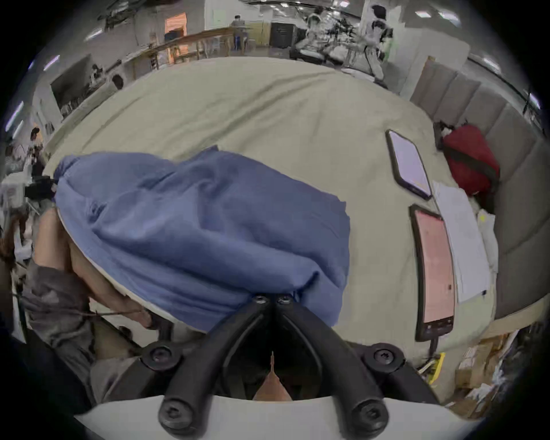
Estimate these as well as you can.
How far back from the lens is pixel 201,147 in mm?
184 mm.
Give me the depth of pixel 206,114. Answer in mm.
220 mm.
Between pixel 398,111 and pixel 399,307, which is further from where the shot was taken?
Pixel 398,111.
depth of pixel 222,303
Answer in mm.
95 mm.
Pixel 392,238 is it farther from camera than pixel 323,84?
No.
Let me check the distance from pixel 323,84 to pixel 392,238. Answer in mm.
461 mm.
